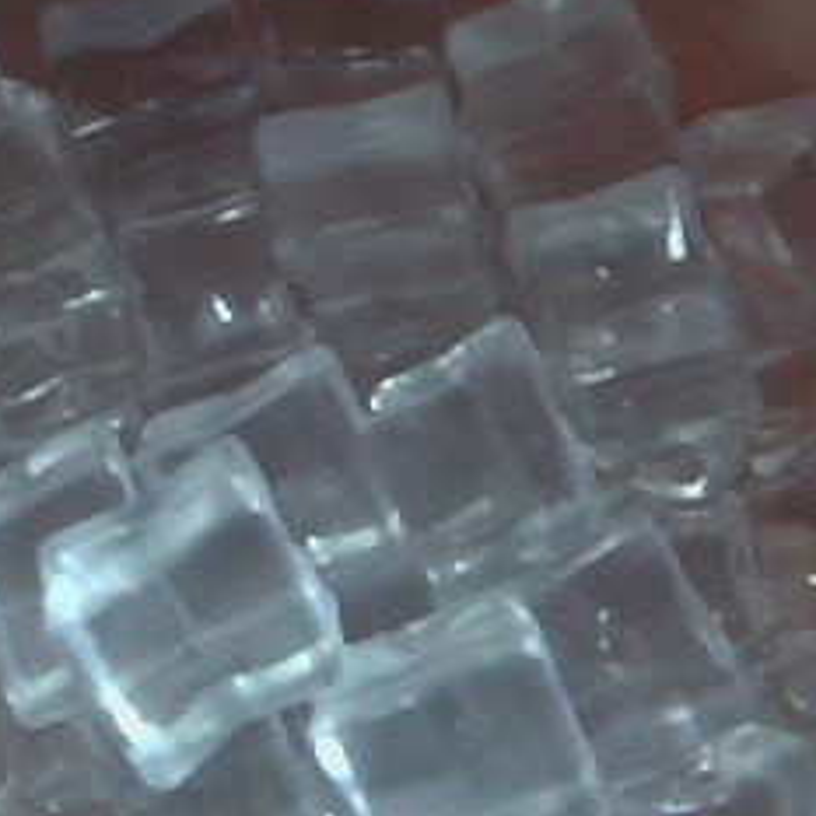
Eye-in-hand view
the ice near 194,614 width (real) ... 3cm
